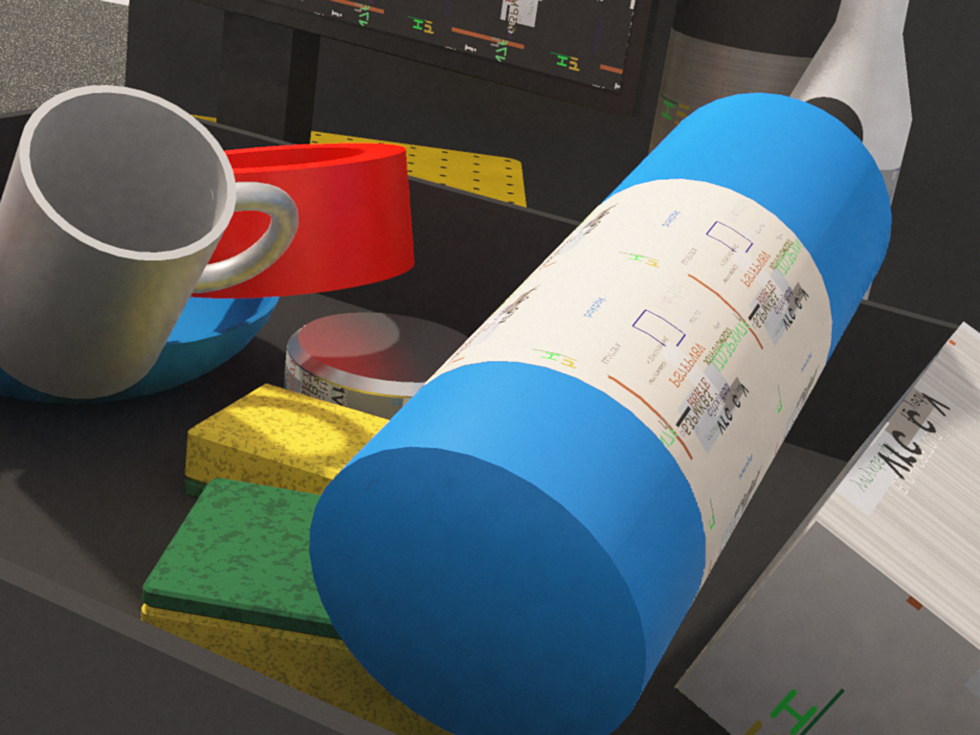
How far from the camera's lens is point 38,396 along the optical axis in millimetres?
558

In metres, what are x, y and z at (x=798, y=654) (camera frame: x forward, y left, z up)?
(0.389, -0.082, -0.076)

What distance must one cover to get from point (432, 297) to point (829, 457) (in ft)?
0.68

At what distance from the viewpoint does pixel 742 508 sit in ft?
1.25

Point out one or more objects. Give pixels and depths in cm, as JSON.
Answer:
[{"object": "mug", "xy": [124, 199], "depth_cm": 53.0}]

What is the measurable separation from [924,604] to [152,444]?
1.024 feet

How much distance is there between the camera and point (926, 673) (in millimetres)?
374

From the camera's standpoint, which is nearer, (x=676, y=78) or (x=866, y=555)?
(x=866, y=555)

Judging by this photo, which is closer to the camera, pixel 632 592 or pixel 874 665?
pixel 632 592

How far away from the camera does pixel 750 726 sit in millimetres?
402

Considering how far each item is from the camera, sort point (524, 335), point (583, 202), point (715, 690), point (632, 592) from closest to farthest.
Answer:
point (632, 592) → point (524, 335) → point (715, 690) → point (583, 202)

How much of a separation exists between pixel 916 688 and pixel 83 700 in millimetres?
207

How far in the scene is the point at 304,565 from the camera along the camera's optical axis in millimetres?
417

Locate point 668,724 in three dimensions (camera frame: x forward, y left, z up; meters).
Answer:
(0.439, -0.054, -0.108)

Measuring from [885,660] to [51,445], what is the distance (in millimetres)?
324

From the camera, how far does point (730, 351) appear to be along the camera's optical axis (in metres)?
0.38

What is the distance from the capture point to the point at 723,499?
361 mm

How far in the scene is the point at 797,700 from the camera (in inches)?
15.48
